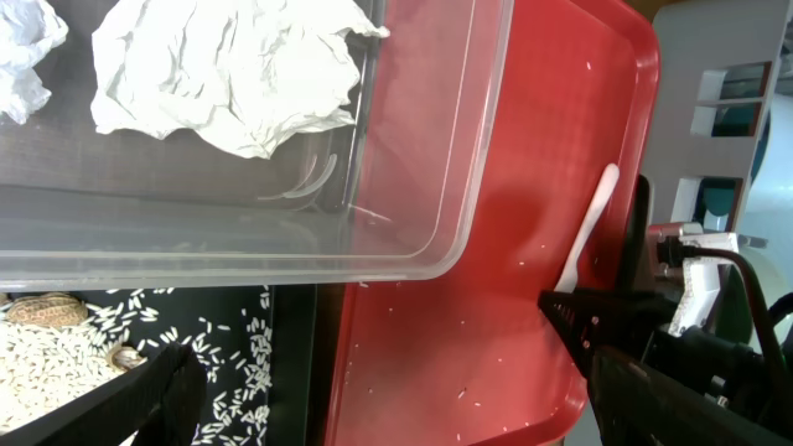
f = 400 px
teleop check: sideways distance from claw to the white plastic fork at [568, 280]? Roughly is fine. Around 16 centimetres right.
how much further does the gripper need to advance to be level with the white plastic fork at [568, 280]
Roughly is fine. 24 centimetres along the approach axis.
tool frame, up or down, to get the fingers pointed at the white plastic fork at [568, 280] Move down.
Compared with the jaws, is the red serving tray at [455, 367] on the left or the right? Should be right.
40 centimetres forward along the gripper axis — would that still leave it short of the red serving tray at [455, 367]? No.
